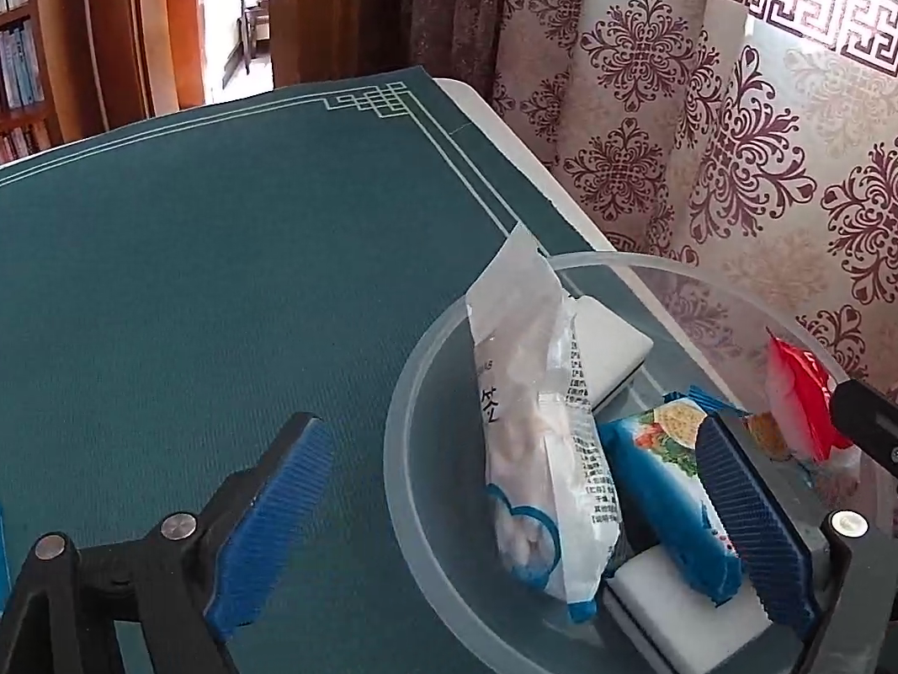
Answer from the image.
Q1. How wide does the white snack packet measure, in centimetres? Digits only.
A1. 3.8

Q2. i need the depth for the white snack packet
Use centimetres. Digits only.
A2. 14.7

